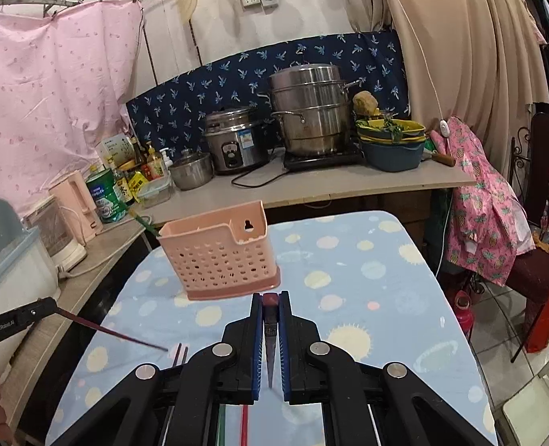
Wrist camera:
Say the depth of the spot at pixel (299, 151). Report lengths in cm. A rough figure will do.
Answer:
86
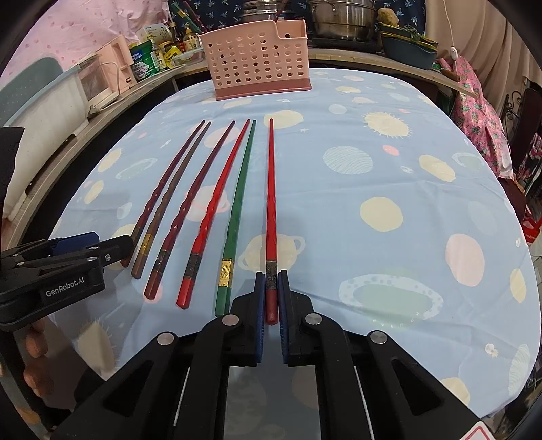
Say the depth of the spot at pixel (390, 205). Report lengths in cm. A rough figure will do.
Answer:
15
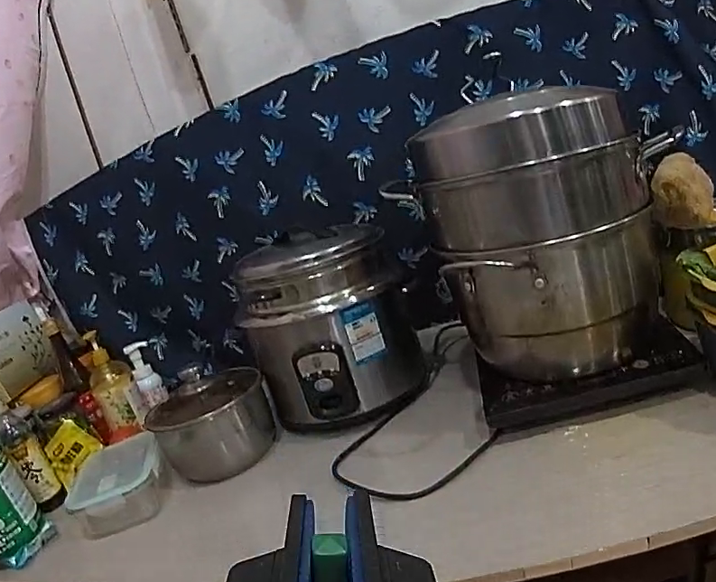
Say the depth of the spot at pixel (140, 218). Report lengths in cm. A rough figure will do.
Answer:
103
